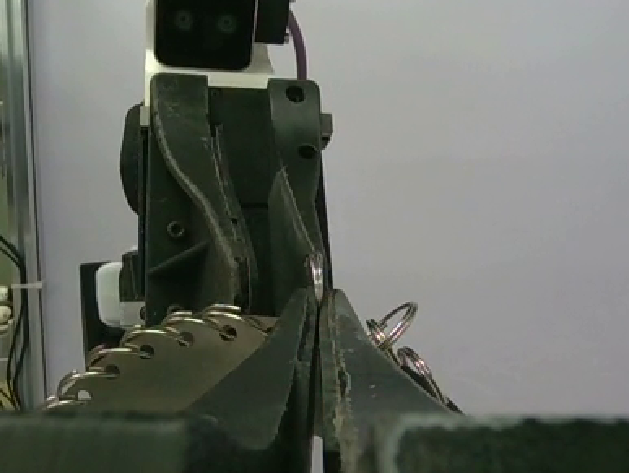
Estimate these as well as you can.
Input: Is the separation between pixel [498, 259] and the camera under 2000mm?
(a) No
(b) Yes
Output: (b)
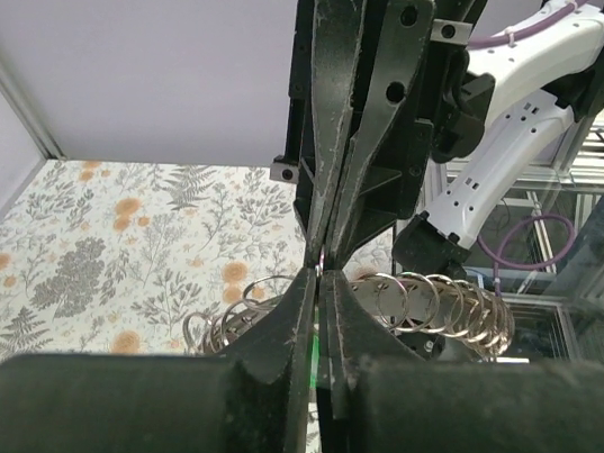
Input: Is the separation between pixel [155, 160] and the camera under 600mm?
(a) No
(b) Yes
Output: (a)
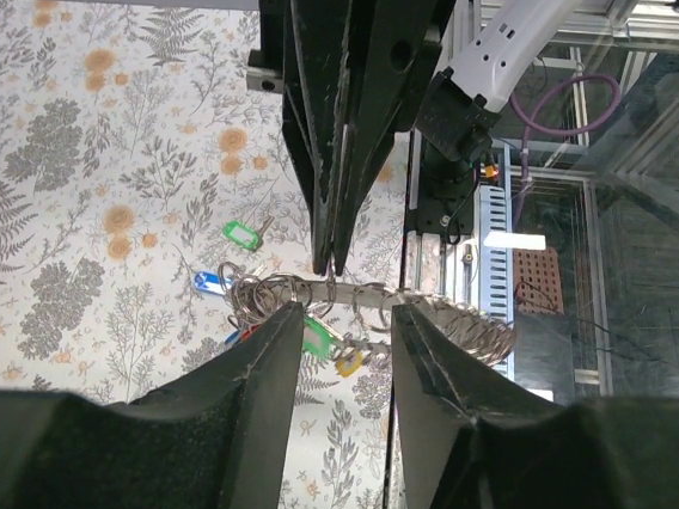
Input: Is the separation between pixel [678, 138] and the camera under 300mm?
(a) No
(b) Yes
Output: (a)
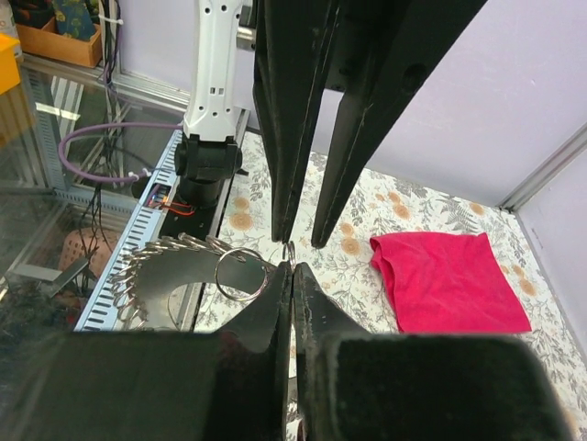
Input: Is the separation between pixel [356, 352] and the camera under 20mm?
(a) Yes
(b) No
Output: (b)
